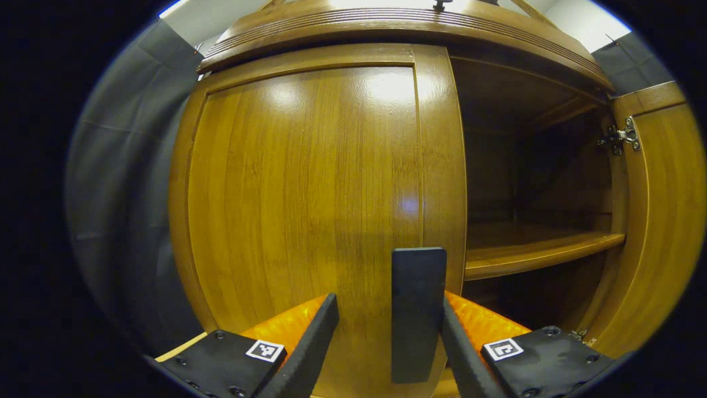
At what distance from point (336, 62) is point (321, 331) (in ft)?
0.749

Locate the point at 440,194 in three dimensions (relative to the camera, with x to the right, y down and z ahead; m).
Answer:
(0.061, -0.004, 0.143)

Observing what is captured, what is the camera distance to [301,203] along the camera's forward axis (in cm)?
15.7

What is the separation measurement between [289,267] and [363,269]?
0.060m

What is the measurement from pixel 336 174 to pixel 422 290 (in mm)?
104

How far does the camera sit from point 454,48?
0.473 feet

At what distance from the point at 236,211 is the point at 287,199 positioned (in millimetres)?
51

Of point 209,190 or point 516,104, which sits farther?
point 516,104

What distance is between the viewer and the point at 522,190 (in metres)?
0.413

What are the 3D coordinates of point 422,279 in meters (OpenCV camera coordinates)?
(0.037, 0.051, 0.108)

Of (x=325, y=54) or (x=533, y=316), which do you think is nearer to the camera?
(x=325, y=54)

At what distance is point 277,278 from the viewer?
160 mm

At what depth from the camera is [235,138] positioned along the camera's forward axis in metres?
0.165

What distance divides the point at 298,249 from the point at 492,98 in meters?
0.330

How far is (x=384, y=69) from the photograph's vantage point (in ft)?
0.492

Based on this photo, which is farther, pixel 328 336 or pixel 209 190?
pixel 209 190

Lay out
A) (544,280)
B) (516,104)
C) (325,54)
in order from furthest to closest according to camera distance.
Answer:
(544,280)
(516,104)
(325,54)

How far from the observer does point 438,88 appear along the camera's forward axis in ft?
0.469

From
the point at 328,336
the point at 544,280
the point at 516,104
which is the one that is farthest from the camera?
the point at 544,280

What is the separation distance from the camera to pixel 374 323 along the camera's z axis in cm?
15.0

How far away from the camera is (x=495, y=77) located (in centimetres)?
17.0

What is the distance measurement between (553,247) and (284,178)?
0.271 m

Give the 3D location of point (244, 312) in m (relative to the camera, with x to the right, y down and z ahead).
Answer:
(-0.113, 0.126, 0.166)
